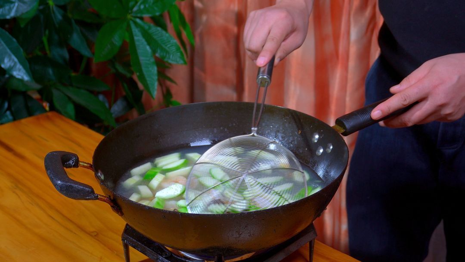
Query: How far back from the lens is the sliced zucchini at pixel x=171, y=191? (Unit: centimeters) Reply in plain English.
Result: The depth is 91.7 centimeters.
Query: Given 200 centimeters, is the spider strainer at pixel x=245, y=170 nearer the camera than that? (yes/no)
Result: Yes.
Query: Is the surface at x=270, y=149 nearer the camera than the surface at x=364, y=190 is? (yes/no)
Result: Yes.
Query: Guess how far the black wok handle at pixel x=364, y=118 is from the lens. (Unit: centimeters) Reply in plain English.
Result: 89.2 centimeters from the camera.
Query: The spider strainer at pixel x=245, y=170 to the black wok handle at pixel x=364, y=118, how far? (Unit: centimeters) Reply in plain English.
Result: Estimated: 17.9 centimeters.
Query: If I'm looking through this camera, how far away is the surface at x=220, y=188? (Unit: centimeters) Reply in plain English.
Result: Estimated at 87.4 centimeters.
Query: For this image, is the surface at x=419, y=109 less than 63 centimeters away from the camera? (yes/no)
Result: No.
